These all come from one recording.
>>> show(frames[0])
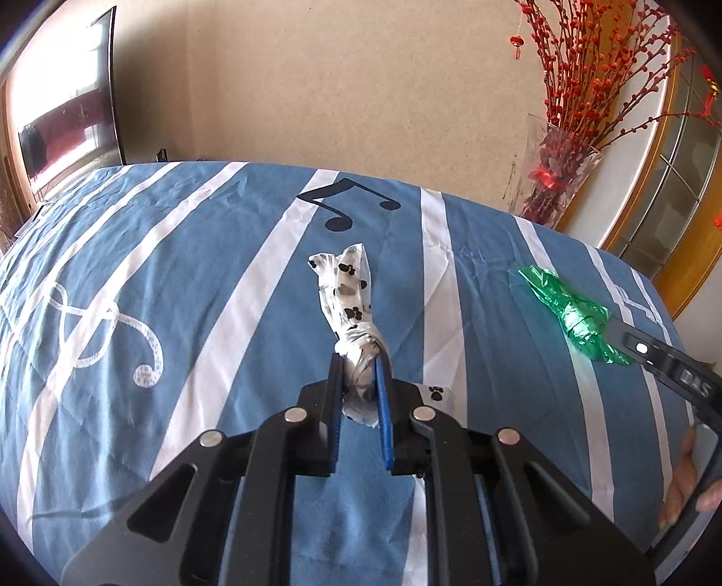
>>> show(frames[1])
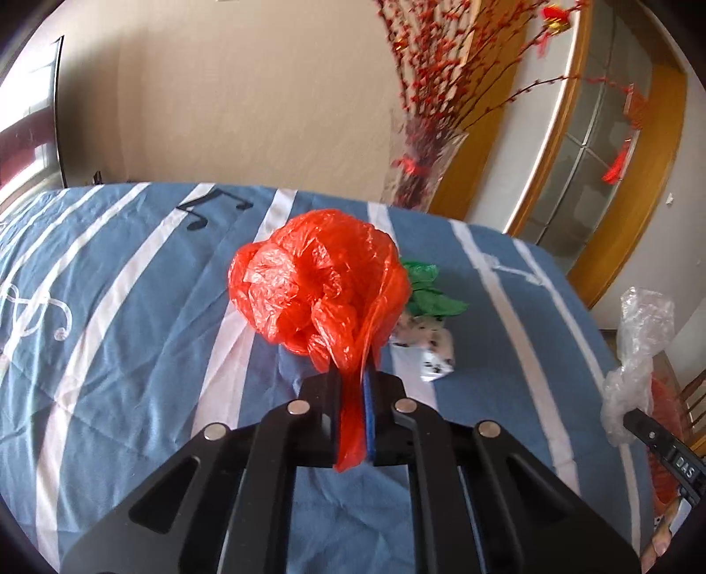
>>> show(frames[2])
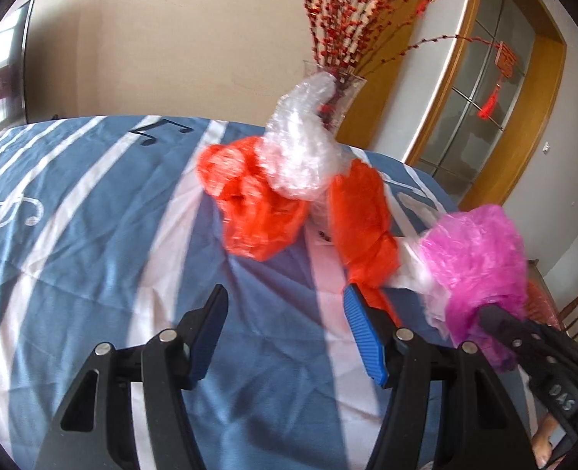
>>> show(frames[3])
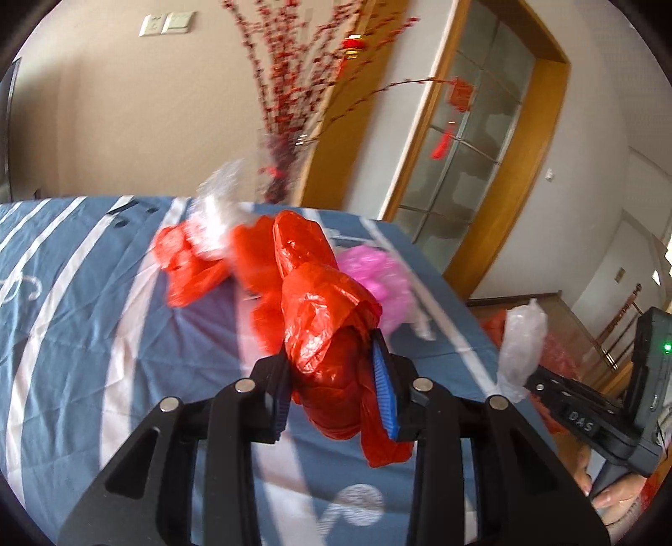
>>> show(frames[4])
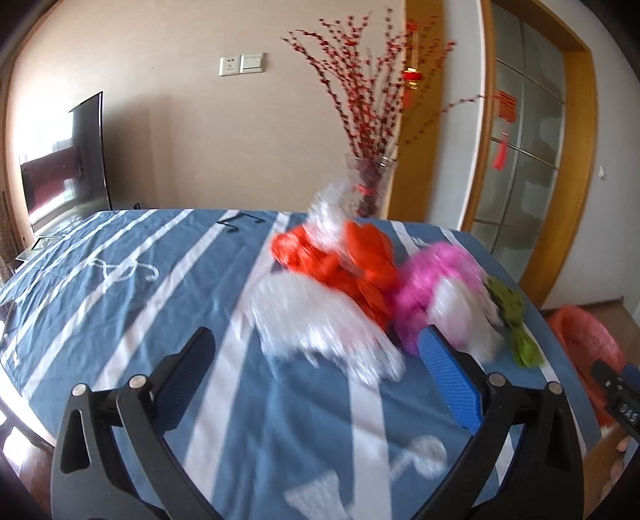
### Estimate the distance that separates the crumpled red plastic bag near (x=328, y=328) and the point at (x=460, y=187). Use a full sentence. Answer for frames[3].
The vector from the crumpled red plastic bag near (x=328, y=328) to the point at (x=460, y=187) has a length of 1.691 m.

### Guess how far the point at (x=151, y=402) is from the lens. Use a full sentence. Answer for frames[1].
As far as I can tell, the point at (x=151, y=402) is 0.129 m from the camera.

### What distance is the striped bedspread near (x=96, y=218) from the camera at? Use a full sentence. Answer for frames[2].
Seen from the camera, the striped bedspread near (x=96, y=218) lies at a depth of 0.164 m.

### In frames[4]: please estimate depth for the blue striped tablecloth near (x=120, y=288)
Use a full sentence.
The estimated depth of the blue striped tablecloth near (x=120, y=288) from the camera is 0.288 m.

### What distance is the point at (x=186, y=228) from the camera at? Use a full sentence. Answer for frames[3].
The z-distance from the camera to the point at (x=186, y=228) is 0.252 m.

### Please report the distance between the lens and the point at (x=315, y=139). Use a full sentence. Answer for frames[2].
Relative to the camera, the point at (x=315, y=139) sits at a depth of 0.162 m.

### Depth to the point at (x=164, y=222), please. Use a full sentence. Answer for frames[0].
The camera sees the point at (x=164, y=222) at a depth of 0.226 m.

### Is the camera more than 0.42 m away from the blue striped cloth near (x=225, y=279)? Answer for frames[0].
Nope

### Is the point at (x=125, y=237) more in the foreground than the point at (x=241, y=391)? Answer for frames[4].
Nope

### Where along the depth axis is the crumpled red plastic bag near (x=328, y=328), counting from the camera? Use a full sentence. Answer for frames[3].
Looking through the camera, the crumpled red plastic bag near (x=328, y=328) is about 0.097 m away.

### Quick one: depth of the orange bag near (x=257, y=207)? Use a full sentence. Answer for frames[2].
From the lens, the orange bag near (x=257, y=207) is about 0.159 m away.

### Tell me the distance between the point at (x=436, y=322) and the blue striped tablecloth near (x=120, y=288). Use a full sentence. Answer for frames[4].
The distance from the point at (x=436, y=322) to the blue striped tablecloth near (x=120, y=288) is 0.420 m.

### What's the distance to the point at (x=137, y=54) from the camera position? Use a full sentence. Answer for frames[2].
In camera coordinates, the point at (x=137, y=54) has a depth of 0.488 m.

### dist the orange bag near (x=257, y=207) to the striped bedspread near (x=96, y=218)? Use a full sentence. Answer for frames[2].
Measured in 3D, the distance from the orange bag near (x=257, y=207) to the striped bedspread near (x=96, y=218) is 0.157 m.

